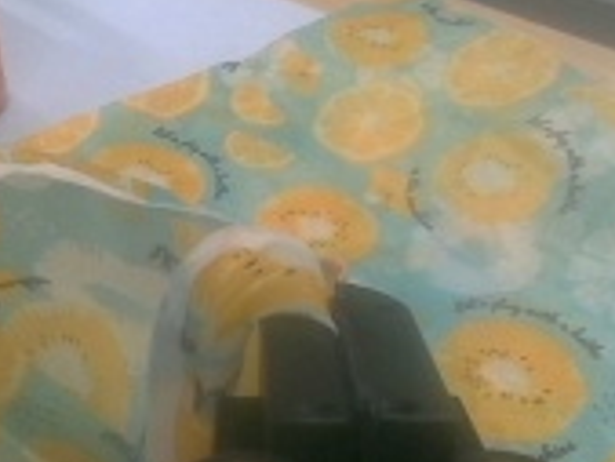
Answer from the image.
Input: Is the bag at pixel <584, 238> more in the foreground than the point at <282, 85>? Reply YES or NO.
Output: YES
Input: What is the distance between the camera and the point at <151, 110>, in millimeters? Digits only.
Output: 346
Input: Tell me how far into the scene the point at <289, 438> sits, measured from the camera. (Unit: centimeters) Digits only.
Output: 7.8
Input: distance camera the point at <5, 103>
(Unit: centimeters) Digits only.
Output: 37.1
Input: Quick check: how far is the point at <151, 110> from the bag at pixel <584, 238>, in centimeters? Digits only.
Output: 18.4
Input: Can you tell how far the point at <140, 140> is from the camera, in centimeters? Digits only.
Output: 33.3
